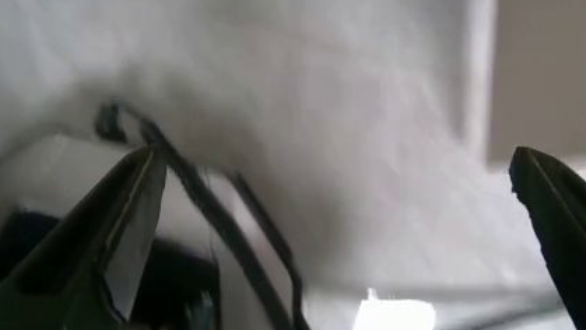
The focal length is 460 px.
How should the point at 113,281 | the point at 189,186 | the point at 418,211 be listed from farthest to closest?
the point at 418,211 > the point at 189,186 > the point at 113,281

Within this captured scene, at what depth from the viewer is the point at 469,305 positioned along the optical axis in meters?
0.728

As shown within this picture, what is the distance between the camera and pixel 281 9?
769 mm

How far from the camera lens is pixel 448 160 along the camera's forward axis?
0.726m

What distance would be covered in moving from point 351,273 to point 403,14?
433mm

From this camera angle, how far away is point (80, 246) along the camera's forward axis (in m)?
0.097

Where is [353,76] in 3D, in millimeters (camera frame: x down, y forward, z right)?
(-145, 747, 98)

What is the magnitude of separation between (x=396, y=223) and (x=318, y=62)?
11.52 inches

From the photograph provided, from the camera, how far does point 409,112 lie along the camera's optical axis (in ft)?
2.410

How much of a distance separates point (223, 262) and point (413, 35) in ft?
1.557

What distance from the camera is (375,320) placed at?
74.1 cm

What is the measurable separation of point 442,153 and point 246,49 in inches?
14.32

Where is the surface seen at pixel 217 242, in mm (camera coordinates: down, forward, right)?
(90, 533, -87)

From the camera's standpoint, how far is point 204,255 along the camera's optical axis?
0.531 m

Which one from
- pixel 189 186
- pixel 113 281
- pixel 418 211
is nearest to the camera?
pixel 113 281

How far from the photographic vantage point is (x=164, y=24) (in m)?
0.784

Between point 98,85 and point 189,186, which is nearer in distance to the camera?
point 189,186

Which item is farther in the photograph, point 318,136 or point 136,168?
point 318,136

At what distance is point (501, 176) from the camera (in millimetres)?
717

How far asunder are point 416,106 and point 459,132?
0.080 m

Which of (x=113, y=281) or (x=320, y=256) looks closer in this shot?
(x=113, y=281)

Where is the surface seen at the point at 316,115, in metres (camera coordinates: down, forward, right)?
(-0.081, 0.750, 0.039)

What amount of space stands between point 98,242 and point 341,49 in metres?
0.697
